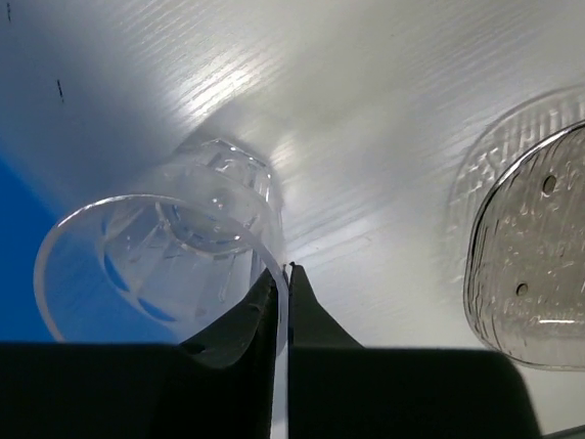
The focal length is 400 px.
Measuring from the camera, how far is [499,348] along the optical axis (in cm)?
22.5

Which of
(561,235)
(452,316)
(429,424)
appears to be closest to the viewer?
(429,424)

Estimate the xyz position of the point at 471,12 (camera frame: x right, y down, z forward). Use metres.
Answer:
(0.073, -0.084, 0.161)

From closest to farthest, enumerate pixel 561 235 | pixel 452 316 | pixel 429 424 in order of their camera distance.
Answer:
pixel 429 424 → pixel 561 235 → pixel 452 316

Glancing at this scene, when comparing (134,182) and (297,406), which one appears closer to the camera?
(297,406)

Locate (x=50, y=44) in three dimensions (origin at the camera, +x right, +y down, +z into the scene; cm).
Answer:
(-10.9, -7.9, 18.2)

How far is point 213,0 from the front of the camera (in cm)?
16.8

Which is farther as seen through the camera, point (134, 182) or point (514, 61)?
point (134, 182)

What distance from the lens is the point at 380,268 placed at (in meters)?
0.22

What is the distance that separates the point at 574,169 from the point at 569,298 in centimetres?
7.8

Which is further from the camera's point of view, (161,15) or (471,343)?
(471,343)

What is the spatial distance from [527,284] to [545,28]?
12.6 centimetres

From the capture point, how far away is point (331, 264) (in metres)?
0.22

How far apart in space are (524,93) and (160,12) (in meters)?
0.16

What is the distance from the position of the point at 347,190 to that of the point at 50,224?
16.4 cm

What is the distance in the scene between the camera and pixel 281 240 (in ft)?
0.71

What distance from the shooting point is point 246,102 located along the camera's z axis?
0.609 feet

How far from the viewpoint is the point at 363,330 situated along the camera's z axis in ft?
0.79

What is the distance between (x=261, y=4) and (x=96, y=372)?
168mm

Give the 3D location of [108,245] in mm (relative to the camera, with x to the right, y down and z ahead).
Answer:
(-92, 13, 202)

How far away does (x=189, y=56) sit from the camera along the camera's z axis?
7.05 inches

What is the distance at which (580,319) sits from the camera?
220 mm

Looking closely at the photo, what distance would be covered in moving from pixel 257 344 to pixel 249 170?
128 mm
